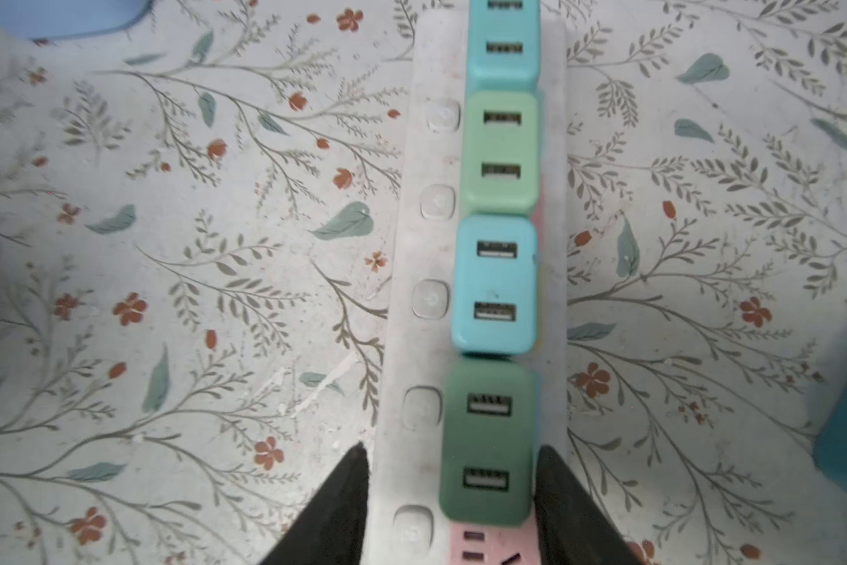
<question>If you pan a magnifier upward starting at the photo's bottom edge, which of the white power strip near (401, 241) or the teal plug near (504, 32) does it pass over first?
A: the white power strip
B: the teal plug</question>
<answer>A: the white power strip</answer>
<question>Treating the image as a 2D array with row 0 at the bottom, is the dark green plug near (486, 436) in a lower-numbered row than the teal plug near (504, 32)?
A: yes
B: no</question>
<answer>A: yes</answer>
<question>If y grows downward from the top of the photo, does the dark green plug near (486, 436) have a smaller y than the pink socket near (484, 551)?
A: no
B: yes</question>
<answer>B: yes</answer>
